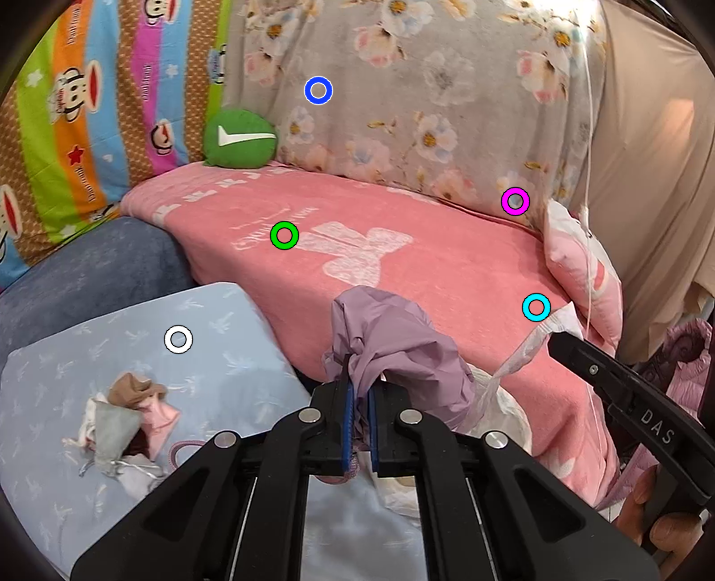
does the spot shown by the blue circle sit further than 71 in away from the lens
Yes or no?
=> no
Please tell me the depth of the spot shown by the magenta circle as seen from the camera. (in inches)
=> Roughly 32.7 in.
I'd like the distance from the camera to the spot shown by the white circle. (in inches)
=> It's roughly 14.5 in from the lens.
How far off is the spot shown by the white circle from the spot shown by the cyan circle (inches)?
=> 27.5 in or so.
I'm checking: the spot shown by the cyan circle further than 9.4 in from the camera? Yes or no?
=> yes
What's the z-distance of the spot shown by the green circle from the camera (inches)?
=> I'd say 23.3 in.
